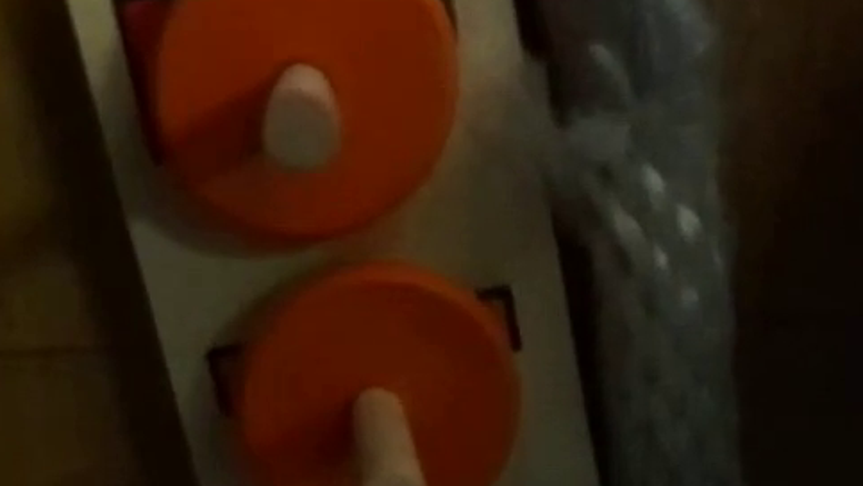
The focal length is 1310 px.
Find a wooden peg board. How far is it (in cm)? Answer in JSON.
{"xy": [470, 229], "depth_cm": 16.5}
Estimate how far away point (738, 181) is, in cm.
17.5
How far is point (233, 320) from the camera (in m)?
0.172
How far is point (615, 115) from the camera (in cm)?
15.3
